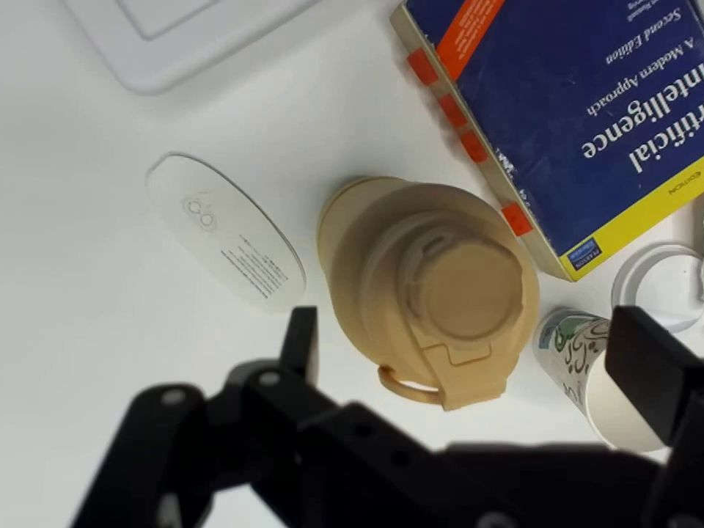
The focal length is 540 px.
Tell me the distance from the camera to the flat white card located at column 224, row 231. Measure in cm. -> Its depth is about 42 cm.
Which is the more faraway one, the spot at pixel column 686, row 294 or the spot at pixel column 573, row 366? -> The spot at pixel column 686, row 294 is more distant.
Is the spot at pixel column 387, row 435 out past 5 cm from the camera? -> yes
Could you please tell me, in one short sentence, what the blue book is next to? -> The blue book is next to the tan bottle.
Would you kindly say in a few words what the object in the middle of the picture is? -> A tan bottle with a lid
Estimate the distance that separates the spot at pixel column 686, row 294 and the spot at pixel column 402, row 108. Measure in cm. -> 29 cm or so.
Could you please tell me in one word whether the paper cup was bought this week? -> Unknown
